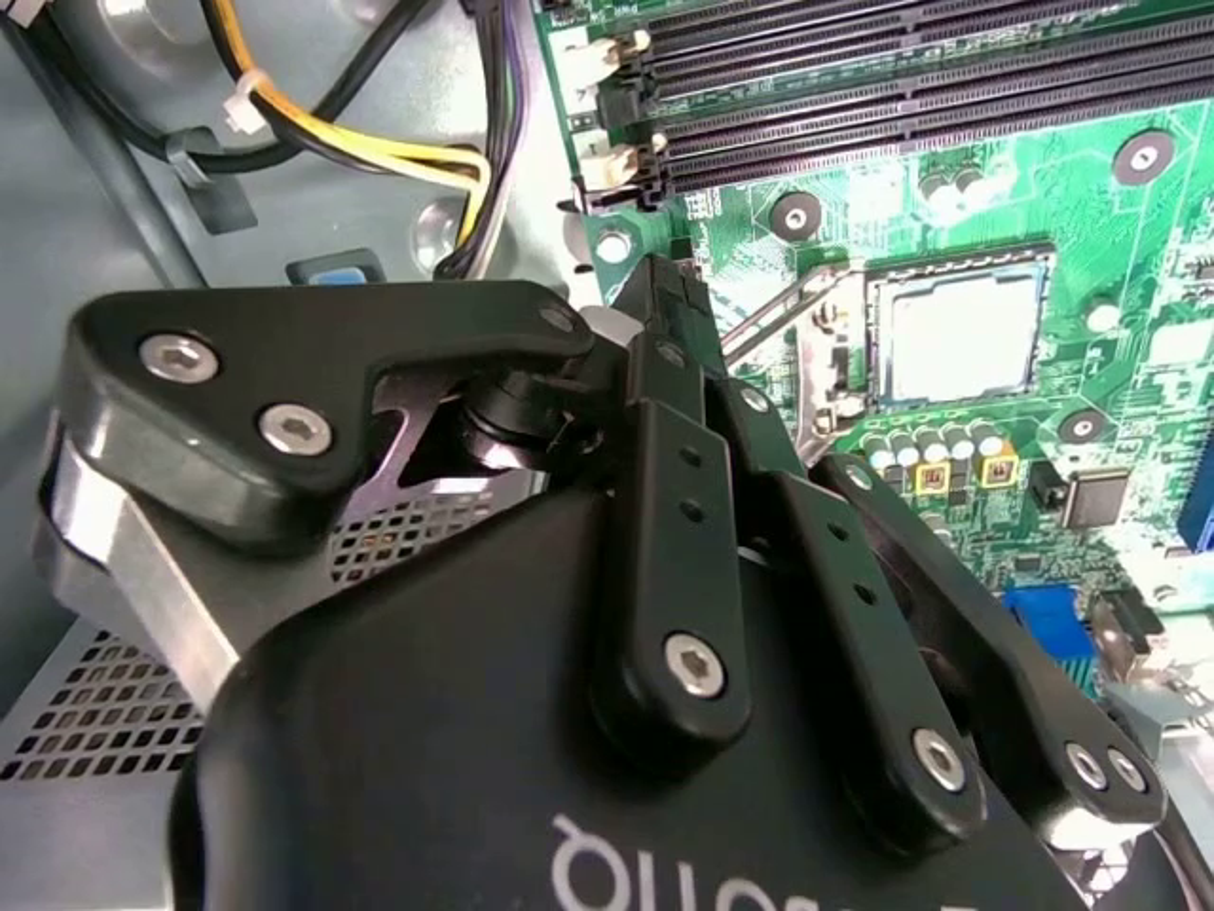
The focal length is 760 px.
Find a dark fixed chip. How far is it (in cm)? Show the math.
Position in the image: (1097, 492)
Opposite edges: (1068, 494), (1122, 504)
Size in pixels = sqrt((1122 - 1068)^2 + (504 - 494)^2) = 55 px
True size: about 1.7 cm
Distance from the camera = focal length * true size / size in pixels = 760 * 1.7 / 55 = 23.5 cm
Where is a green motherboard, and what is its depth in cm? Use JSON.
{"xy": [945, 228], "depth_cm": 17.7}
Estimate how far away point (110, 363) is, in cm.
6.8
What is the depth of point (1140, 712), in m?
0.227
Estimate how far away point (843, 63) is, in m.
0.153
